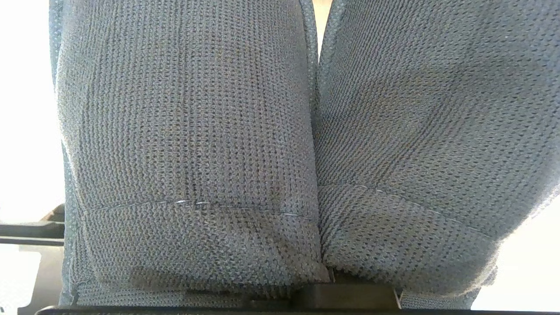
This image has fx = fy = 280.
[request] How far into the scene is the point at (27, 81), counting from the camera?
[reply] 52.3cm.
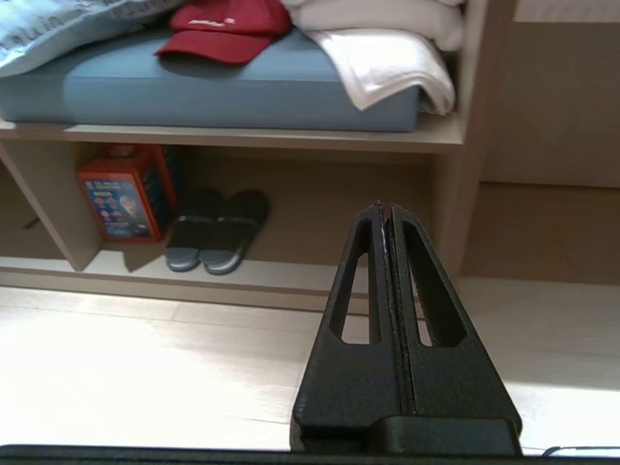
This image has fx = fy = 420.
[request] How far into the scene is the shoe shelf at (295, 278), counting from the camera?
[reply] 92.3cm.
